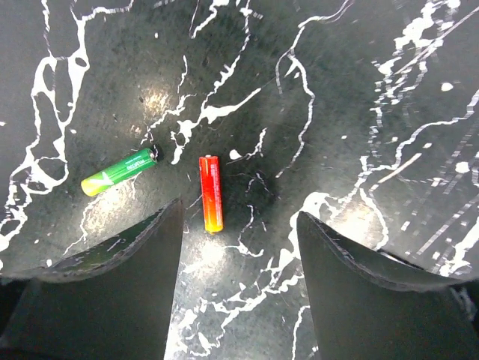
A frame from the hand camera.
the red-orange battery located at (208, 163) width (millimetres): 10
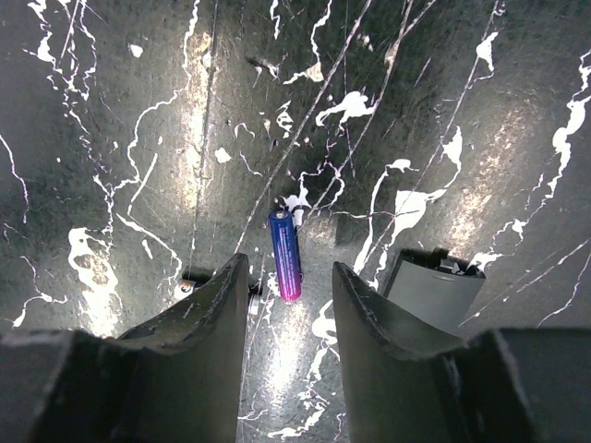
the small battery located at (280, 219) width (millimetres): 11
